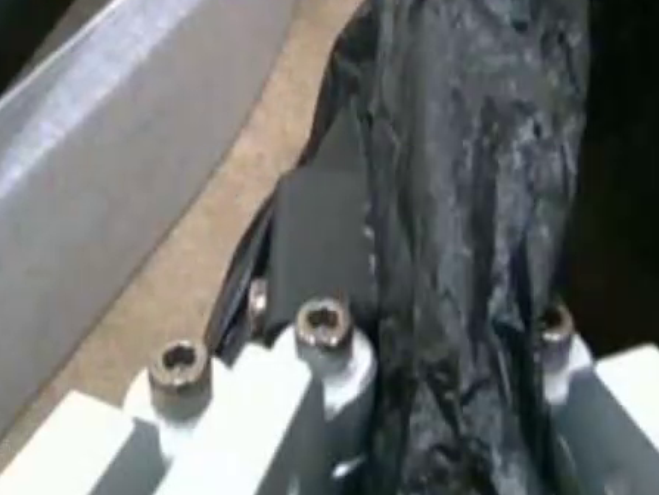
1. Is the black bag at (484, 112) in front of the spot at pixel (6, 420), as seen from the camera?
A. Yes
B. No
A
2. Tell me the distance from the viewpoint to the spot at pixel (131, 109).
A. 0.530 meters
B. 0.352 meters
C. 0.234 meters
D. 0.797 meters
A
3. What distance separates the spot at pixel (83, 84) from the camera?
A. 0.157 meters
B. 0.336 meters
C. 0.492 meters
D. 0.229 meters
C
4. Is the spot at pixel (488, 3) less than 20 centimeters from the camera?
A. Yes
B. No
A
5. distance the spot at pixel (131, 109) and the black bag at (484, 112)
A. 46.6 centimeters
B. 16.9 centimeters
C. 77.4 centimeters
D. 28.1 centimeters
A
